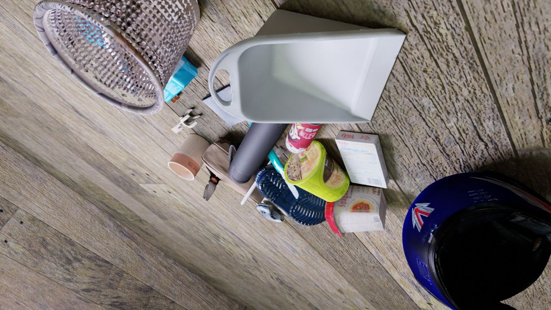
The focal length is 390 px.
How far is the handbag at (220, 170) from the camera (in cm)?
105.4
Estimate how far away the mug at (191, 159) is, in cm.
112.5
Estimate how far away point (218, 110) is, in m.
0.89
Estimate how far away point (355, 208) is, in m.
0.88
